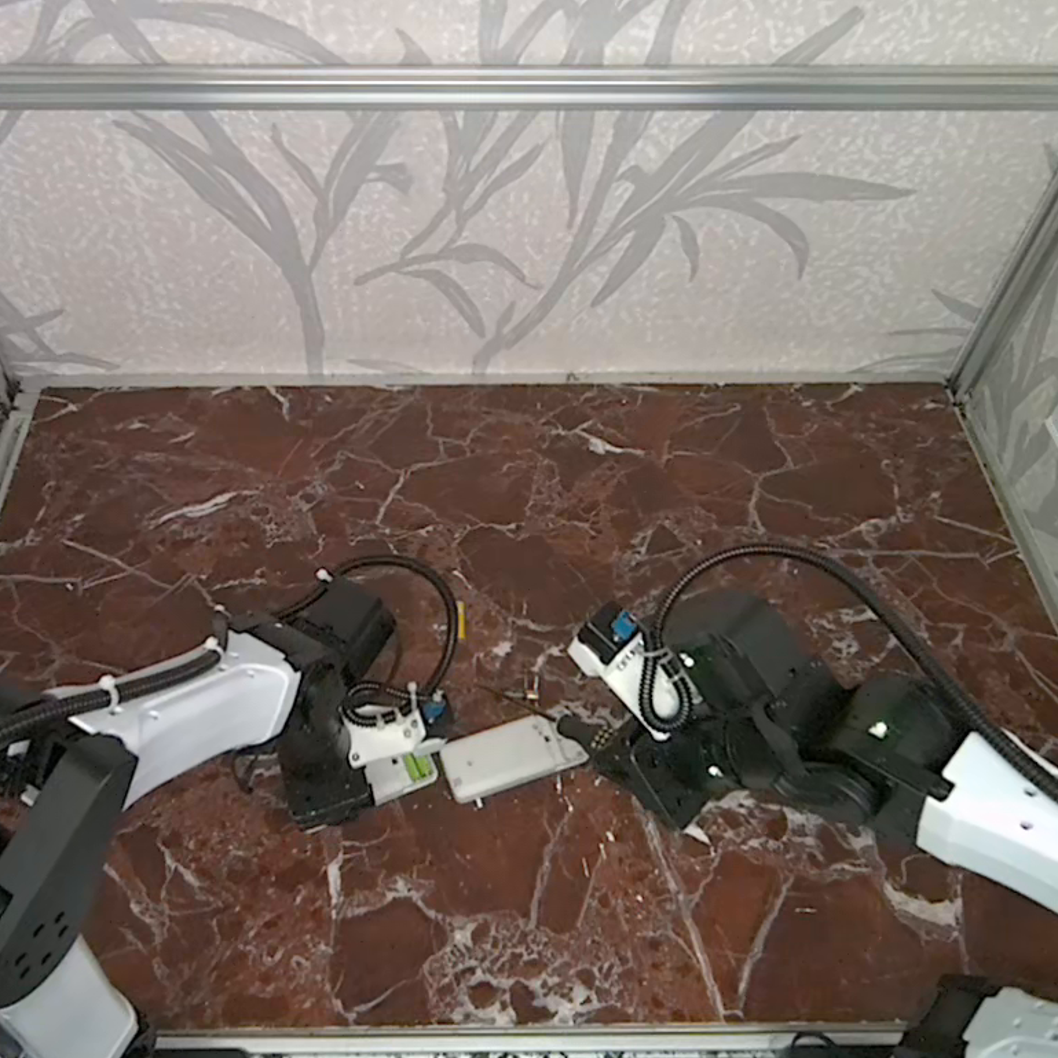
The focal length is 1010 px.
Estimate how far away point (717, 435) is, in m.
1.207
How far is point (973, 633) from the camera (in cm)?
102.9
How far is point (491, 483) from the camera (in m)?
1.157
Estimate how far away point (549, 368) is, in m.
1.281
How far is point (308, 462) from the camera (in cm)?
117.7
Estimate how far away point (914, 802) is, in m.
0.521
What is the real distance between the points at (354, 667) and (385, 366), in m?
0.578
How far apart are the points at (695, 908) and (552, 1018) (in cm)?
15.2
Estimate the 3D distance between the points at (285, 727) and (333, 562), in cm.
43.0
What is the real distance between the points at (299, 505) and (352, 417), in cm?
14.5
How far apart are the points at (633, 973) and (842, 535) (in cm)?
52.6
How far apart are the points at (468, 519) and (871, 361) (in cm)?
57.5
